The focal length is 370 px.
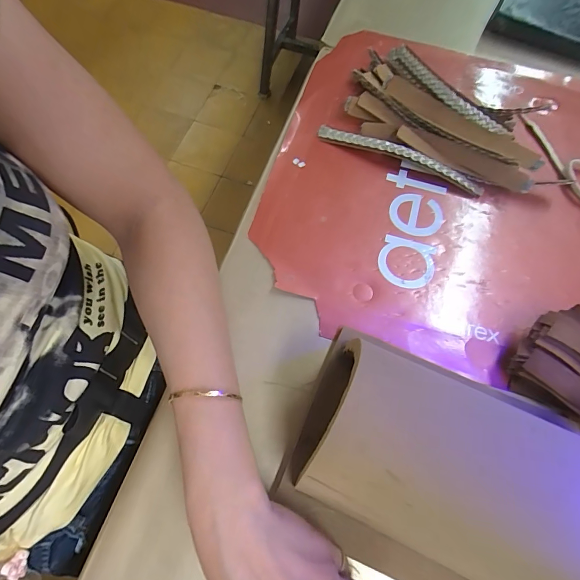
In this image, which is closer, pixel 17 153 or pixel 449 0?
pixel 17 153

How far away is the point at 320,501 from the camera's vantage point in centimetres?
26.8

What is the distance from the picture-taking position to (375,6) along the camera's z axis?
61.5cm

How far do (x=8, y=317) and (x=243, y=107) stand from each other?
1.394m

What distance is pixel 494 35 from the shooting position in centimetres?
49.5

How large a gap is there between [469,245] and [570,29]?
359 mm

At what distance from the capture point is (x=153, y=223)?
25.4 cm

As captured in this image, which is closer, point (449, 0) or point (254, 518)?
point (254, 518)

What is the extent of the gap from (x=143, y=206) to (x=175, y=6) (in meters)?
1.745

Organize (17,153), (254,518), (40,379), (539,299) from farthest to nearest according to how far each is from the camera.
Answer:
(539,299) > (40,379) > (254,518) > (17,153)

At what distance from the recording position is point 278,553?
0.720ft

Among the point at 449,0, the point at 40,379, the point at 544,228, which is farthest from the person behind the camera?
the point at 449,0

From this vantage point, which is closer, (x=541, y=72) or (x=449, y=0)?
(x=541, y=72)

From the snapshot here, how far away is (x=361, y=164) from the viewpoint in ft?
1.323

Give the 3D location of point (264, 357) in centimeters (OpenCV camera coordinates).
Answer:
(-2.3, 6.1, 32.7)

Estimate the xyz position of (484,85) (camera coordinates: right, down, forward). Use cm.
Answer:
(24.6, -25.8, 46.3)

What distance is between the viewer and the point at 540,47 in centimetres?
48.4

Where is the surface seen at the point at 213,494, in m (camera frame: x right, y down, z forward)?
(-0.046, 0.123, 0.221)

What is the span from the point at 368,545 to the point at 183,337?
20.0 cm

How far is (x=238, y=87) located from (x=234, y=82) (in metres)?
0.027

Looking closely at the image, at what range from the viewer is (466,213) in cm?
38.6

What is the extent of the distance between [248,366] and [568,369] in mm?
256

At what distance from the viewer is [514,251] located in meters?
0.373
